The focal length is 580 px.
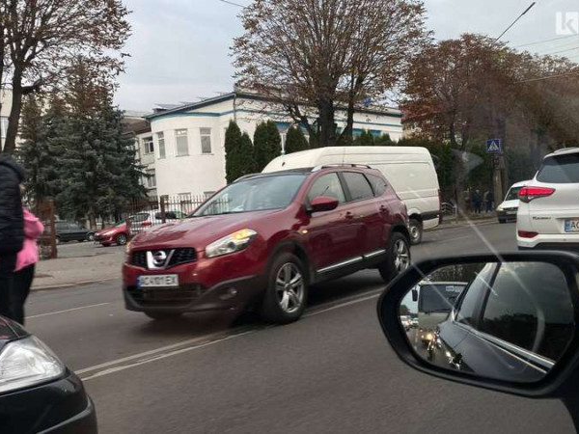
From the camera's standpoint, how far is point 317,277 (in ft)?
21.9

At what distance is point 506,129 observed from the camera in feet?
55.9

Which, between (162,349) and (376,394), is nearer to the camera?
(376,394)

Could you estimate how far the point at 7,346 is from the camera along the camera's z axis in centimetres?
235

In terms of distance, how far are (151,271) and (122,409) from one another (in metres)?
2.06

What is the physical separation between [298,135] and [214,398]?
3423cm

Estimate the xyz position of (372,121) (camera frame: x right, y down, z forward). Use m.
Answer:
(6.98, -8.03, 48.43)

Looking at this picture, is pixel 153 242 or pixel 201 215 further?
pixel 201 215

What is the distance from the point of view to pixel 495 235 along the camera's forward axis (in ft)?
43.2

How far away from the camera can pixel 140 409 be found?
3.88m

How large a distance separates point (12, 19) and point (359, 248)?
1037 cm

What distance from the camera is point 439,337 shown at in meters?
1.88

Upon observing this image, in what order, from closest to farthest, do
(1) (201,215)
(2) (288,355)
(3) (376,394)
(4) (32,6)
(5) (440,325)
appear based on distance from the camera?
(5) (440,325), (3) (376,394), (2) (288,355), (1) (201,215), (4) (32,6)

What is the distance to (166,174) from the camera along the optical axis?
136 feet

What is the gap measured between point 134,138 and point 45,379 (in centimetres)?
4674

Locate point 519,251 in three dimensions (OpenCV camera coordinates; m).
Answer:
(0.65, 0.10, 1.64)

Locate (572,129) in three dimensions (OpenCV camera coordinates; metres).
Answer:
(3.96, -1.22, 8.13)

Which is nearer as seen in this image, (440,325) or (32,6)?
(440,325)

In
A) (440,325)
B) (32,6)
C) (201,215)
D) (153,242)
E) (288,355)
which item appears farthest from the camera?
(32,6)

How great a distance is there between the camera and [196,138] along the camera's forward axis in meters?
40.7

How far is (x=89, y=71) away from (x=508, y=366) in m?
15.1

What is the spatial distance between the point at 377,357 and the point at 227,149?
35.0 metres

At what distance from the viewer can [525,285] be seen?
160cm
